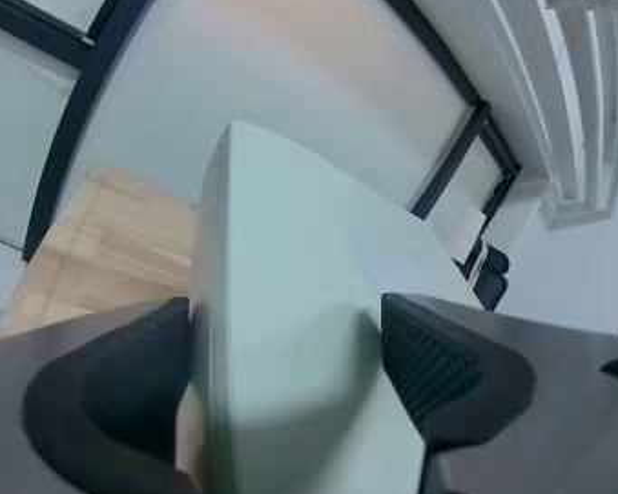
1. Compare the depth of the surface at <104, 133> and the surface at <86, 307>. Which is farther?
The surface at <104, 133>.
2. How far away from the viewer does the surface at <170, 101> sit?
Approx. 73.7 cm.
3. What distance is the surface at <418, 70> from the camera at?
Approx. 104.0 cm.
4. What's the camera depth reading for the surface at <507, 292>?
Approx. 242.8 cm.
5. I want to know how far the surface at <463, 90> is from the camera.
Approx. 118.7 cm.
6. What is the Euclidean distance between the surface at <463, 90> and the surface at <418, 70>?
Approx. 35.0 cm.
